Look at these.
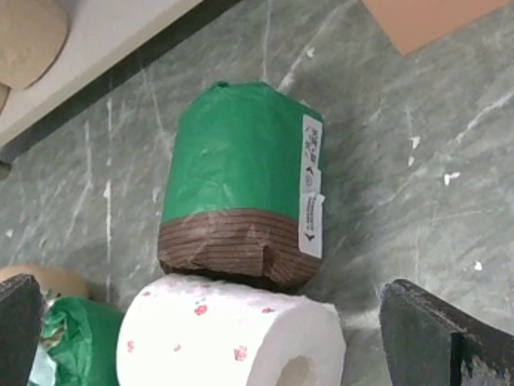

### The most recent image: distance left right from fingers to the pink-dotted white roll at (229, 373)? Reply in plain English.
0.1 centimeters to the right, roughly.

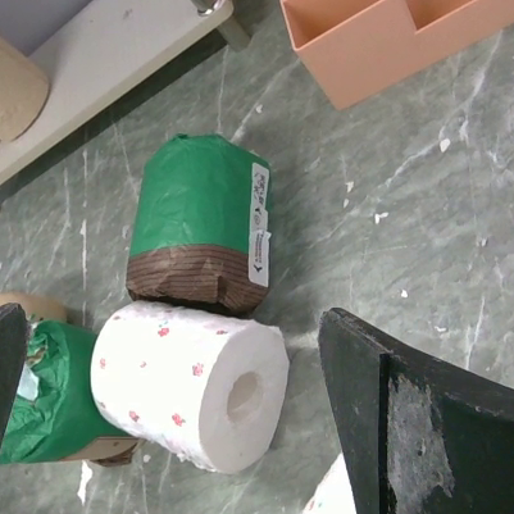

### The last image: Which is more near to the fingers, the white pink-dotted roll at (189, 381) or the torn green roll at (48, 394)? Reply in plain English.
The white pink-dotted roll is nearer.

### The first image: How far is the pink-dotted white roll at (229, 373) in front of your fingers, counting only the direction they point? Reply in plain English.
About 6.0 centimeters, forward only.

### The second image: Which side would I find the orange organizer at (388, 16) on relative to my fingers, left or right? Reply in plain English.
Hmm, right.

